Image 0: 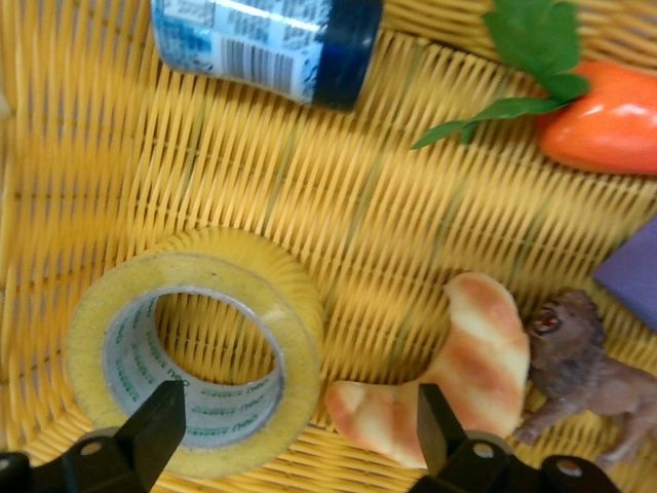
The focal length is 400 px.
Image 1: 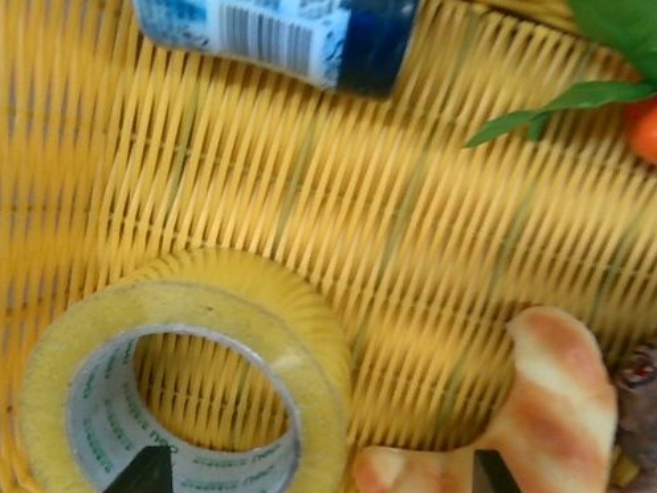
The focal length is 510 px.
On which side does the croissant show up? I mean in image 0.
Right
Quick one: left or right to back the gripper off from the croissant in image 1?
Left
